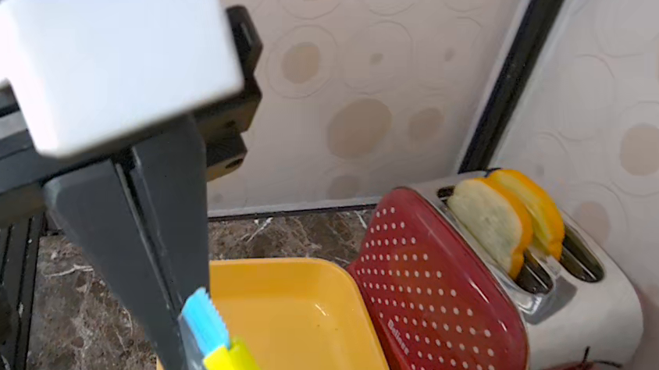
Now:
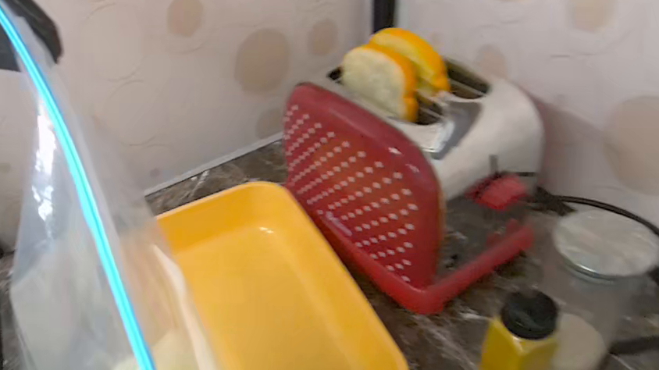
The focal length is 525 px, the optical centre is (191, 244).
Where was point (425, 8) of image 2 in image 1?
[539, 137]
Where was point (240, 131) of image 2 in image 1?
[313, 186]
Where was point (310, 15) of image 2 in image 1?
[421, 100]
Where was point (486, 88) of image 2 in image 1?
[599, 272]
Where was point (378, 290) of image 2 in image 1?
out of view
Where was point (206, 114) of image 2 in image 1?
[286, 160]
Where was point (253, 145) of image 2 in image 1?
[320, 202]
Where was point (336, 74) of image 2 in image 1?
[443, 192]
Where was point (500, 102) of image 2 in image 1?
[611, 293]
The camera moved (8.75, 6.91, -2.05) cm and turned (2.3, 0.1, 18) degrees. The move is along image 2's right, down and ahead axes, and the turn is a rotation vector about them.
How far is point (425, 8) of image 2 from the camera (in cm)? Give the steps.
In image 1: (539, 137)
Lens distortion: small, but non-square pixels can throw off triangulation
Estimated depth ≈ 80.3 cm
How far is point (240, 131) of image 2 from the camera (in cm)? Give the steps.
In image 1: (313, 186)
Lens distortion: small, but non-square pixels can throw off triangulation
Estimated depth ≈ 93.0 cm
